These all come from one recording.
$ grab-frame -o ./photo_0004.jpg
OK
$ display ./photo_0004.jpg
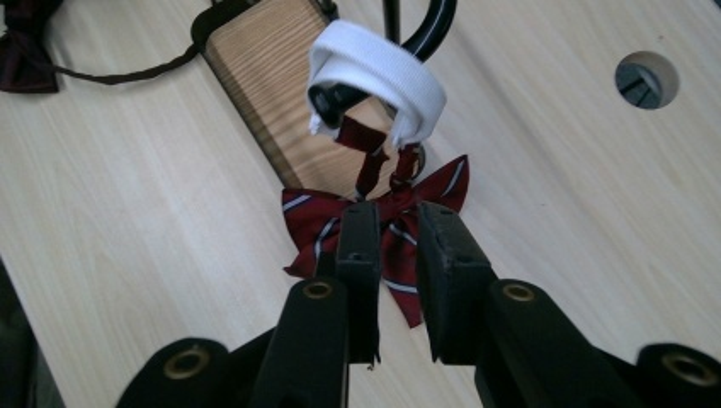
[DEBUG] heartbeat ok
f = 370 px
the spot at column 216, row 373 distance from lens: 5.4 centimeters
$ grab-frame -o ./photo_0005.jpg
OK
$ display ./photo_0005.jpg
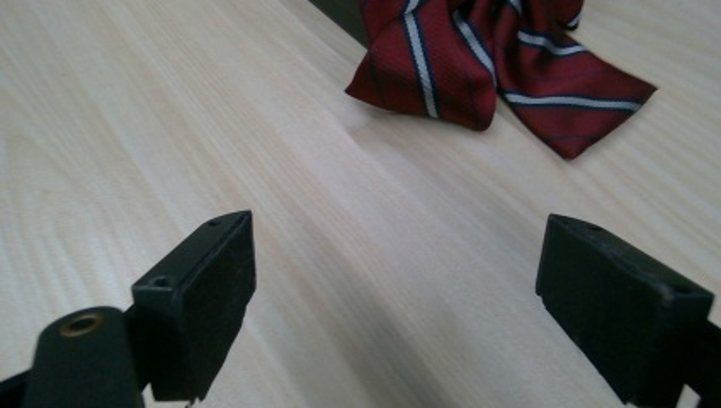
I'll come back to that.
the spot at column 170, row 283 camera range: 6.4 centimeters
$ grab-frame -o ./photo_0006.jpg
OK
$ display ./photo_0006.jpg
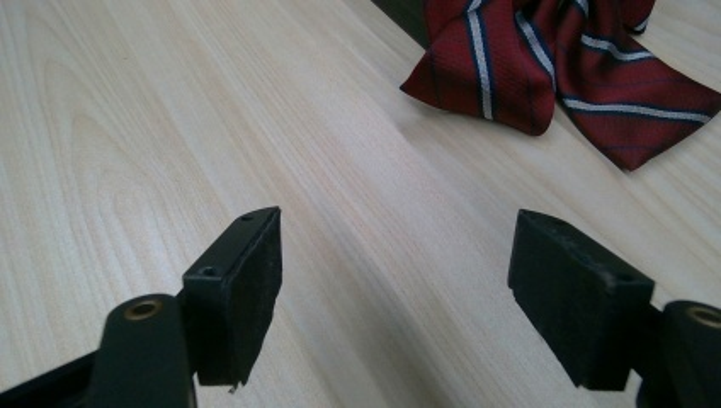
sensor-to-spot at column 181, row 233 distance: 15.3 centimeters
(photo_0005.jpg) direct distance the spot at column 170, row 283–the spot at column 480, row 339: 11.2 centimeters
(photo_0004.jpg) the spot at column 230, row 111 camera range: 30.5 centimeters
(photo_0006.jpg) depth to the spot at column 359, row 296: 14.2 centimeters
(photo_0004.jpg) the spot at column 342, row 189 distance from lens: 28.5 centimeters
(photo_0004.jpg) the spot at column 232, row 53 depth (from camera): 30.4 centimeters
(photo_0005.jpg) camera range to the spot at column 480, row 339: 13.7 centimeters
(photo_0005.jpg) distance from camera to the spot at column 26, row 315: 13.8 centimeters
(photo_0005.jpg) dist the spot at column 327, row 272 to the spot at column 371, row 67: 8.5 centimeters
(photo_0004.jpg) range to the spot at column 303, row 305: 6.6 centimeters
